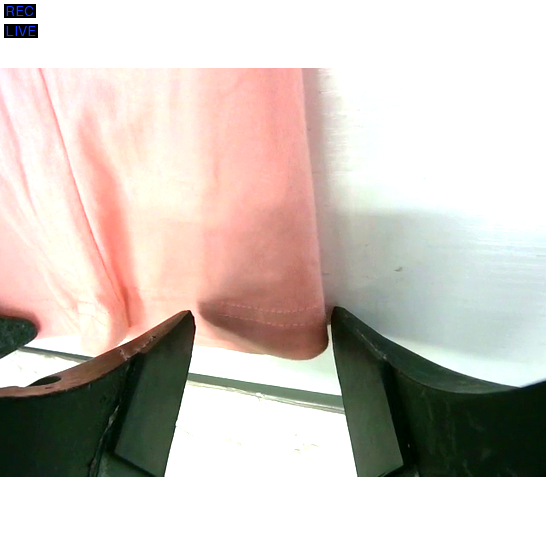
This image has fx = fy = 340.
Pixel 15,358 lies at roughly 26.8 cm from the camera.
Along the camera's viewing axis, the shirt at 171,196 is 13.4 cm out.
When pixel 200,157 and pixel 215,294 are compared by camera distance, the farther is pixel 215,294.
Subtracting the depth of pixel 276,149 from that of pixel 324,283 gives 3.3 cm.
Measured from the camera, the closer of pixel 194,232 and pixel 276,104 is pixel 276,104.
